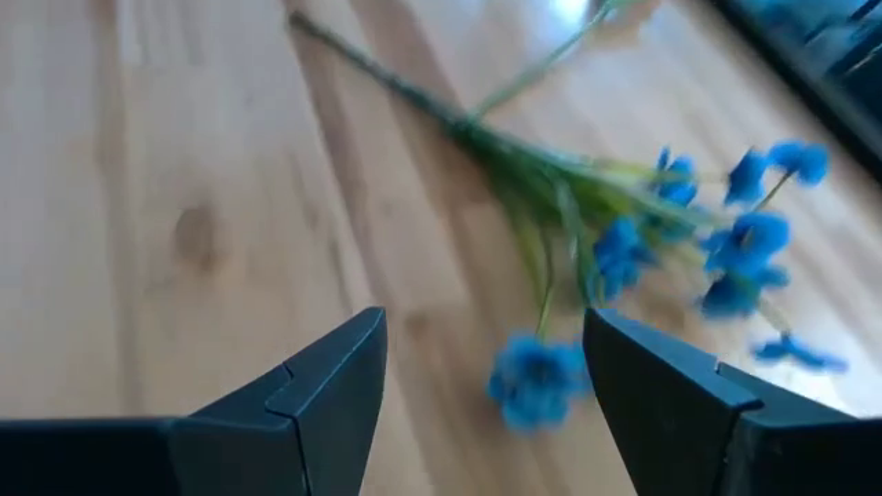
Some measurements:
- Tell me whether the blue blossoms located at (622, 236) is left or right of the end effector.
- Right.
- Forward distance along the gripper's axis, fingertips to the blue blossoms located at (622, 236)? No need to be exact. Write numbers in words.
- Ten centimetres.
